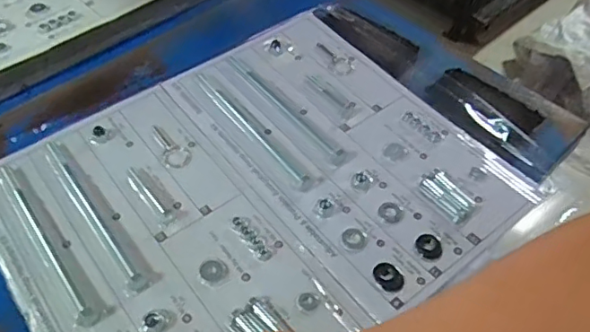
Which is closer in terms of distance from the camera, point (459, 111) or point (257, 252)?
point (257, 252)

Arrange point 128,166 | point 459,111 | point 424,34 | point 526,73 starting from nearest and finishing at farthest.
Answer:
point 128,166, point 459,111, point 424,34, point 526,73

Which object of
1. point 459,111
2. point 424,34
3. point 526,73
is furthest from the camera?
point 526,73

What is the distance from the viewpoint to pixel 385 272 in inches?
20.59

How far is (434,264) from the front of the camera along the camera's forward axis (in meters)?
0.53

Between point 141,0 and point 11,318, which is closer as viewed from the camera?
point 11,318

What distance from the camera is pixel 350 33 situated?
77.3 centimetres

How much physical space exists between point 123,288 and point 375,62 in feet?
1.42

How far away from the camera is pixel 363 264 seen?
1.734 feet

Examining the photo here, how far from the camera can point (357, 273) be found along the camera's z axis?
1.713 ft

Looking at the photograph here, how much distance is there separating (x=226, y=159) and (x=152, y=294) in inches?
7.00

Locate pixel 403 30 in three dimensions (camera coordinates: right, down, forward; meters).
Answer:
(0.166, -0.209, 0.831)

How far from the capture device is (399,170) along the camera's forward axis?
0.61m

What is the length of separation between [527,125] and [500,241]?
0.19m

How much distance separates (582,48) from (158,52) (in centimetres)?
227.2

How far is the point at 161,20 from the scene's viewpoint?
0.82 m

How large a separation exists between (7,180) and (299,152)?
32.2 centimetres

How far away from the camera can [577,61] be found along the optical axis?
7.942ft

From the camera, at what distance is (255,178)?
0.60 meters

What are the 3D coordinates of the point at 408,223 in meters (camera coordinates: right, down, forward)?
(0.118, 0.060, 0.562)

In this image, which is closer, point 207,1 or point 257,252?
point 257,252

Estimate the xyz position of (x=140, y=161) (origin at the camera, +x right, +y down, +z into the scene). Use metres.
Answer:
(-0.174, -0.005, 0.608)
